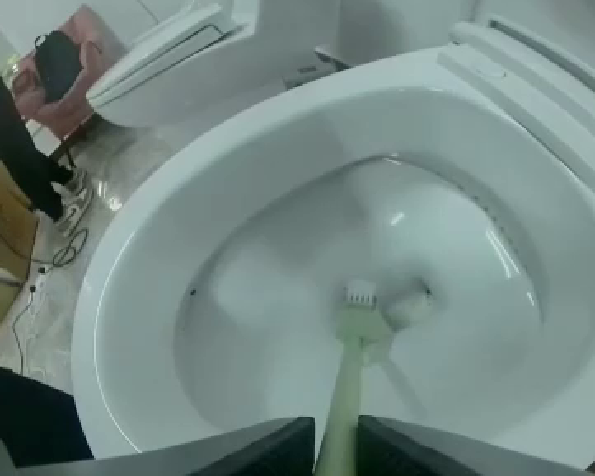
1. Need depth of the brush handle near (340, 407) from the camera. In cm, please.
Depth: 10.9 cm.
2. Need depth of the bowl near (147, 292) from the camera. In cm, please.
Depth: 19.7 cm.
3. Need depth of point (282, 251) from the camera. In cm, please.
Depth: 31.2 cm.
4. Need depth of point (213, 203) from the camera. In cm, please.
Depth: 23.2 cm.
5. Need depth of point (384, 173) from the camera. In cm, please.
Depth: 30.0 cm.
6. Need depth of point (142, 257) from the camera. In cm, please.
Depth: 19.5 cm.
